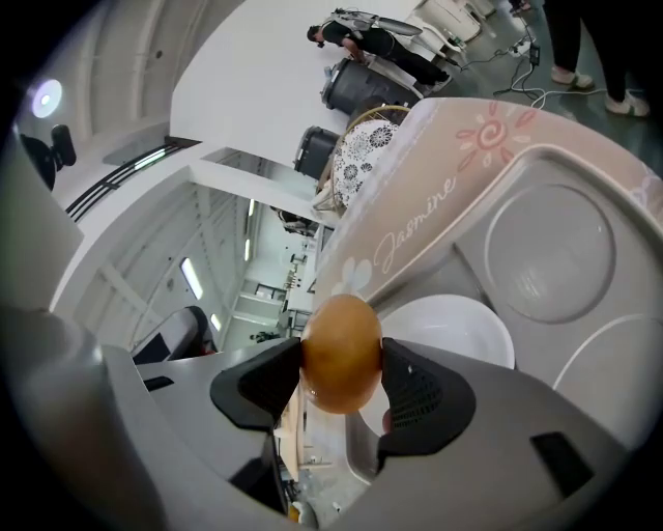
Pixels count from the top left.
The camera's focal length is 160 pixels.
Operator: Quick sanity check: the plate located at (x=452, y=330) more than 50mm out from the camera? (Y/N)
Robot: Y
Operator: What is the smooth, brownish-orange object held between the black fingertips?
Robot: It looks like an egg.
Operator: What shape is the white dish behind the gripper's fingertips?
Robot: The white dish is round.
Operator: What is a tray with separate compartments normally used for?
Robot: It is normally used for serving or holding different foods or items apart from each other.
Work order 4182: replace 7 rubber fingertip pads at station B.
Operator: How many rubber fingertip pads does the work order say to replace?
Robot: The work order says to replace 7 rubber fingertip pads.
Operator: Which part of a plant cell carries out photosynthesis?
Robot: The chloroplast
